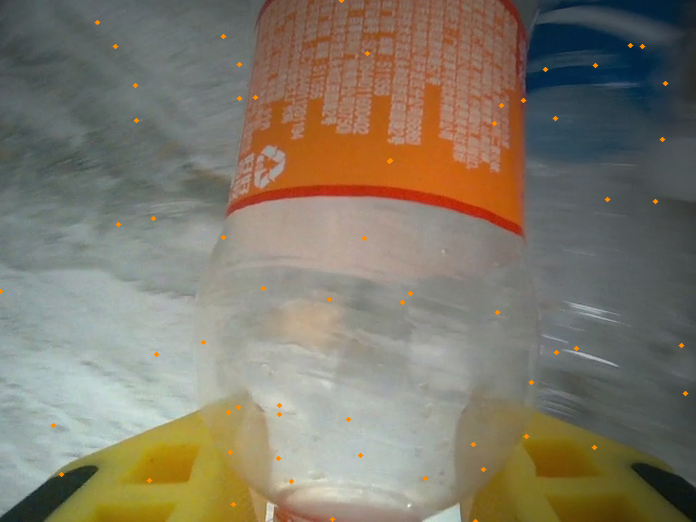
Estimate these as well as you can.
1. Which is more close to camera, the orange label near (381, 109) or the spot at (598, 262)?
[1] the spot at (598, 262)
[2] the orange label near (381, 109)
2
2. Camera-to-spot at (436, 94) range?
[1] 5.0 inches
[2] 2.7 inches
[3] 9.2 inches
2
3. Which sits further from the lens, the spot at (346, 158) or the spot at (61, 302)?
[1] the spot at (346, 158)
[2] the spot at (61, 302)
2
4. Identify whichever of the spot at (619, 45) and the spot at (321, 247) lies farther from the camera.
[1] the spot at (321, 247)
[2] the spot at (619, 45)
2
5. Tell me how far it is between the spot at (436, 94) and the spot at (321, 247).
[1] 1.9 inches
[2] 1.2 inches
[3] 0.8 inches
2
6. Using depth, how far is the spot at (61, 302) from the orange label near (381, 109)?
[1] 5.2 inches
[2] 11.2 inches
1
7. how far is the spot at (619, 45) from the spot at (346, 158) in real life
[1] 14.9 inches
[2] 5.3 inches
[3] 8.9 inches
2
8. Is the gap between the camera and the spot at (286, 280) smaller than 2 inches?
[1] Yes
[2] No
2
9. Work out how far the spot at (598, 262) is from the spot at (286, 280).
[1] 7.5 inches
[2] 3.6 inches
1
